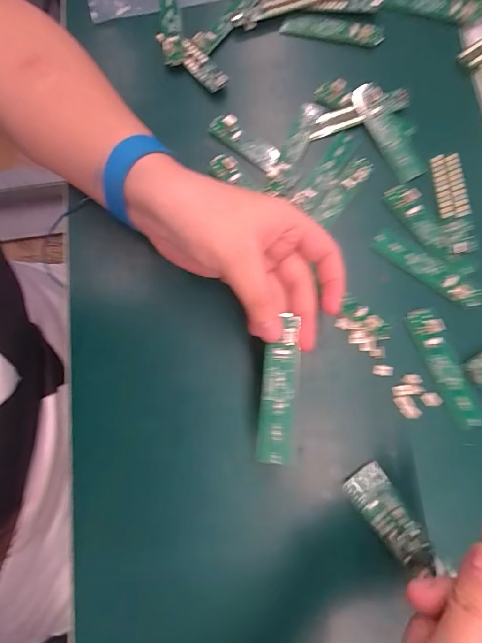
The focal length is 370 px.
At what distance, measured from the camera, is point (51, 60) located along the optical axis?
0.756 ft

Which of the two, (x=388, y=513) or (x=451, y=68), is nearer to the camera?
(x=388, y=513)

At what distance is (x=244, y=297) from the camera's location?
0.672ft

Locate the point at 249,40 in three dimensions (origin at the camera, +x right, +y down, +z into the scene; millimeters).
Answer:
(8, -244, 297)

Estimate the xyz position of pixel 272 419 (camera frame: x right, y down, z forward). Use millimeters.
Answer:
(18, 55, 217)

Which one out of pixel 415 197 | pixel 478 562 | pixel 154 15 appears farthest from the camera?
pixel 154 15

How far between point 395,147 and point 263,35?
0.15m

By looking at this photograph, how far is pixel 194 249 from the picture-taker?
0.679 ft

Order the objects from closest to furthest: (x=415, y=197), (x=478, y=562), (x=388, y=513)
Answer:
(x=478, y=562)
(x=388, y=513)
(x=415, y=197)

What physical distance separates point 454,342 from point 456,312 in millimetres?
21

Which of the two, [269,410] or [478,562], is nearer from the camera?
[478,562]

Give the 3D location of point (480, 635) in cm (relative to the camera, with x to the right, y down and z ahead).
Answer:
(9.5, 12.3, 15.5)

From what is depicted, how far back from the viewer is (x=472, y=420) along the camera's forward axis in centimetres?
25.3

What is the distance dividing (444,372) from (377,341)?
49 mm

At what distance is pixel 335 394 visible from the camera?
26.2 cm

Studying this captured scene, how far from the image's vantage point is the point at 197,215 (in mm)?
198

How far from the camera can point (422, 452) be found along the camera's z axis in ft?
0.84

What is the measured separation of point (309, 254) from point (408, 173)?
0.13m

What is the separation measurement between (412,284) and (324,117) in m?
0.15

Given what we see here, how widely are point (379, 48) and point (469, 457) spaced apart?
323 millimetres

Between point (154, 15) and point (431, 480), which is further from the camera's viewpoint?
point (154, 15)

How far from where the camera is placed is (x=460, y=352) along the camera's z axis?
0.25m

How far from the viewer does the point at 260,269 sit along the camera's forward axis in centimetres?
20.6
